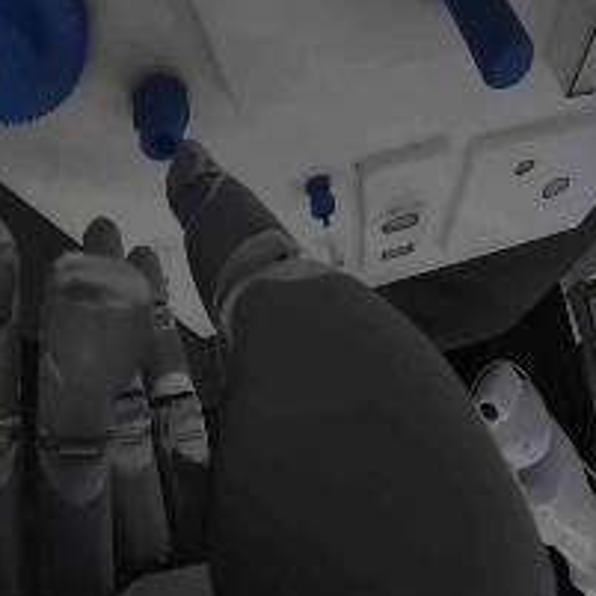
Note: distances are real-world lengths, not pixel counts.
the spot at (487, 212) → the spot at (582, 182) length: 0.084 m
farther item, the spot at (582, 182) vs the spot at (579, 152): the spot at (582, 182)
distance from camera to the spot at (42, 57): 0.096 m
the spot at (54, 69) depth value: 0.104 m
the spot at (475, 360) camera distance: 1.343 m
